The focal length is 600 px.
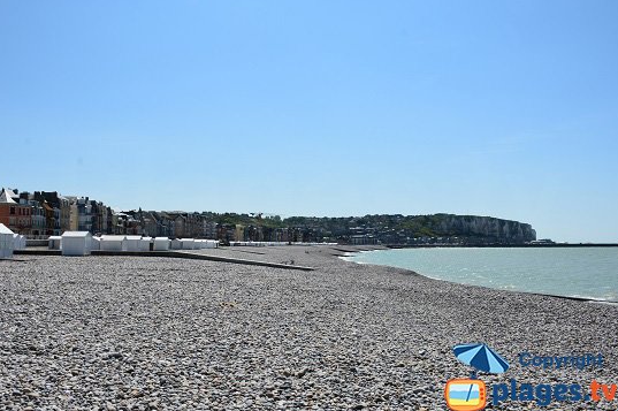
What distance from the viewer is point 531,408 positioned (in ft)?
31.7

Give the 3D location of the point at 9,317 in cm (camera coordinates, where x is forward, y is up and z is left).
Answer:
(1553, -292, 783)

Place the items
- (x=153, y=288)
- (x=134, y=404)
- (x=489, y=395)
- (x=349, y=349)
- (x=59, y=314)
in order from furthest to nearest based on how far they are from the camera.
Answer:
(x=153, y=288)
(x=59, y=314)
(x=349, y=349)
(x=489, y=395)
(x=134, y=404)

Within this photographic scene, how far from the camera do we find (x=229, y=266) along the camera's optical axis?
44.0 meters

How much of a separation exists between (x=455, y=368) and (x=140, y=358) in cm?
623

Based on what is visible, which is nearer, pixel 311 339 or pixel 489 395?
pixel 489 395

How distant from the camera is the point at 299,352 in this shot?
1285 cm

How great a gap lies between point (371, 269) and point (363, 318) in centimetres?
3709

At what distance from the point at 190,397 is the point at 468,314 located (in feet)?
53.9

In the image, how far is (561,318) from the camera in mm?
24419

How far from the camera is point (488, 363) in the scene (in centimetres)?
1309

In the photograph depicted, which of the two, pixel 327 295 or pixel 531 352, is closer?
pixel 531 352

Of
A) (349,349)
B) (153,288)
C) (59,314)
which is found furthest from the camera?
(153,288)

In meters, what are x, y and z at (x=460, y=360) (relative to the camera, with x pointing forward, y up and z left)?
(12.95, -3.35, -3.27)

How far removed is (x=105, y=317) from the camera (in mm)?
16409

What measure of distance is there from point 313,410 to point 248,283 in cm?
2085

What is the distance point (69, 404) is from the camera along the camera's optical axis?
27.5ft

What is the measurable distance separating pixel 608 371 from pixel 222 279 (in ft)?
68.8

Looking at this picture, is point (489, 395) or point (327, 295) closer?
point (489, 395)

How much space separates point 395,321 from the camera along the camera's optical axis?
18942mm

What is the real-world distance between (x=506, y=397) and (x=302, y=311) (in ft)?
34.2

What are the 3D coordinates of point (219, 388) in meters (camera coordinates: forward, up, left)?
(9.73, -2.98, 1.46)

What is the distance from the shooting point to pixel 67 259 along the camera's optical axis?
45.5m
